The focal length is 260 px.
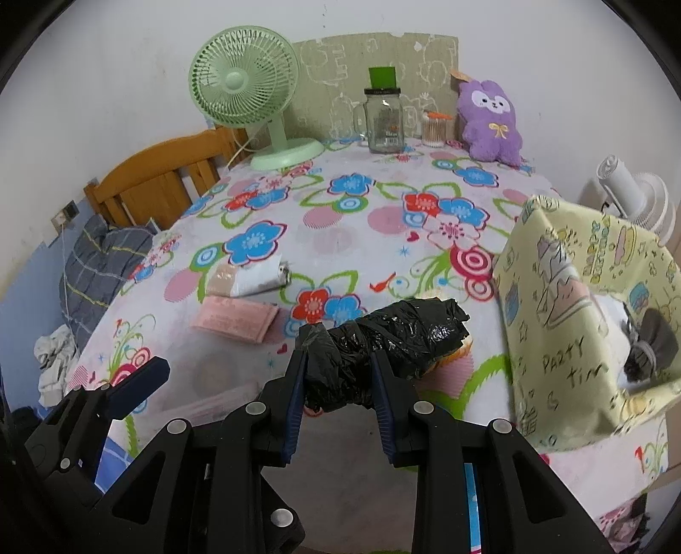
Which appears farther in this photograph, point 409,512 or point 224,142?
point 224,142

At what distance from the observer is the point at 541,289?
120 mm

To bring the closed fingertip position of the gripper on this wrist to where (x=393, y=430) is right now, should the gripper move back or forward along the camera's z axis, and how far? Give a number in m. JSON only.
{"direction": "back", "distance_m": 0.058}

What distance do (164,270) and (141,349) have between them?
0.433ft

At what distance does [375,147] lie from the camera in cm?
46.4

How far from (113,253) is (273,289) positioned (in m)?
0.870

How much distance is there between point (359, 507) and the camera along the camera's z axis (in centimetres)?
11.9

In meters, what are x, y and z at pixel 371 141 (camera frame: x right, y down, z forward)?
(0.066, -0.300, 0.460)

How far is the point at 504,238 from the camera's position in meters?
0.259

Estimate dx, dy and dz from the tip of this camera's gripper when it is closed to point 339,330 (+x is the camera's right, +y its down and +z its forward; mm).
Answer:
(-1, -17, 5)

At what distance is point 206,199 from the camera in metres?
0.450

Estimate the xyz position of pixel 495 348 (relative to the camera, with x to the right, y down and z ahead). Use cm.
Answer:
(12.3, 4.4, 17.7)

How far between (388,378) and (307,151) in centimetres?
53.2

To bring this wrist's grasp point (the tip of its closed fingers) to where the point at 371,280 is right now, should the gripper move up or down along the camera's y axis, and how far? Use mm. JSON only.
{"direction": "up", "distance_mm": 48}

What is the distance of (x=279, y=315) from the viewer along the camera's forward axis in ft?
0.753

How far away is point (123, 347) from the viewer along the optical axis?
0.226m

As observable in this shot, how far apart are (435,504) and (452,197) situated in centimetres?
36.8

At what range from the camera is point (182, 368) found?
7.94 inches

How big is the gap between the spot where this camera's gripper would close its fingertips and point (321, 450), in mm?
70

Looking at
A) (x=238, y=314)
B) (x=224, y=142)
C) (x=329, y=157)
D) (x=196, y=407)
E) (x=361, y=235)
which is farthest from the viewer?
(x=224, y=142)

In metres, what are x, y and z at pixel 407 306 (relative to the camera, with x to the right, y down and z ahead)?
(0.037, 0.008, 0.140)

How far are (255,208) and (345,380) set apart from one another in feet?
1.132

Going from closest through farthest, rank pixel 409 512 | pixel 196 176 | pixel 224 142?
pixel 409 512
pixel 224 142
pixel 196 176

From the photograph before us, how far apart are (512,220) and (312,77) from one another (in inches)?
21.54

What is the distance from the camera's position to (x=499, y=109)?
362 mm

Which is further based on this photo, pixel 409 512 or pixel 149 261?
pixel 149 261

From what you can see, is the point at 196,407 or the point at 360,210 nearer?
the point at 196,407
